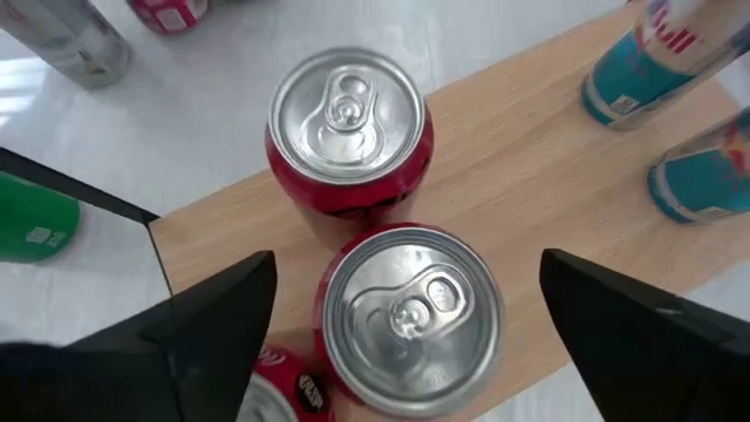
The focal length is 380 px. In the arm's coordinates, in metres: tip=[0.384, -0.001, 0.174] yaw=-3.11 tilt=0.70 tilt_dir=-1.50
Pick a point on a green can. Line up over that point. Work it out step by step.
Green can: at (40, 212)
Where the gripper would land: (408, 281)
Gap right in the picture ≈ -0.236 m
Gap up in the picture ≈ 0.060 m
Picture right, in the arm's axes = (cos(yaw), sin(yaw)) = (cos(-3.11), sin(-3.11)) = (-1.000, -0.032)
Picture up, in the arm's axes = (-sin(yaw), cos(yaw)) = (0.032, -1.000)
Move = gap right * picture right + gap up * picture up = -0.236 * (-1.000, -0.032) + 0.060 * (0.032, -1.000) = (0.238, -0.052) m
Goal = tip + move = (0.384, -0.001) + (0.238, -0.052) = (0.622, -0.053) m
Distance to move = sqrt(0.238^2 + (-0.052)^2) = 0.244 m
Already lined up (within 0.02 m)? 0.244 >= 0.02, so no
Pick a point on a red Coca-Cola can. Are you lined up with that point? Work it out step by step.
Red Coca-Cola can: at (285, 394)
Where the gripper would land: (408, 281)
Gap right in the picture ≈ -0.037 m
Gap up in the picture ≈ -0.034 m
Picture right, in the arm's axes = (cos(yaw), sin(yaw)) = (cos(-3.11), sin(-3.11)) = (-1.000, -0.032)
Picture up, in the arm's axes = (-sin(yaw), cos(yaw)) = (0.032, -1.000)
Move = gap right * picture right + gap up * picture up = -0.037 * (-1.000, -0.032) + (-0.034) * (0.032, -1.000) = (0.036, 0.035) m
Goal = tip + move = (0.384, -0.001) + (0.036, 0.035) = (0.420, 0.034) m
Distance to move = sqrt(0.036^2 + 0.035^2) = 0.050 m
Lined up (within 0.02 m)? 0.050 >= 0.02, so no
